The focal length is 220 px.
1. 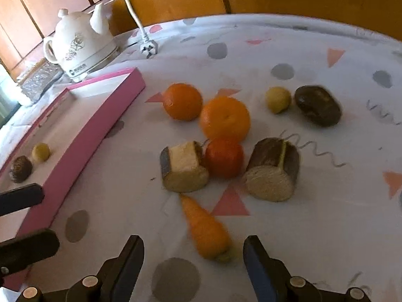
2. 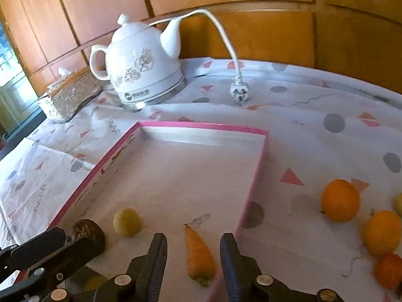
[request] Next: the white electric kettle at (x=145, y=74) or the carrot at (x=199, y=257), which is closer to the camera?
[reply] The carrot is closer to the camera.
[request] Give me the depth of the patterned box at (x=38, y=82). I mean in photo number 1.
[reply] That's 51cm.
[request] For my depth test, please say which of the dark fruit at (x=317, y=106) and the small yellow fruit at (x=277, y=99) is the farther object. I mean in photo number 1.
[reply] The small yellow fruit, I'd say.
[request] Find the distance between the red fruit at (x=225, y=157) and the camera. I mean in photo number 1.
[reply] That's 14cm.
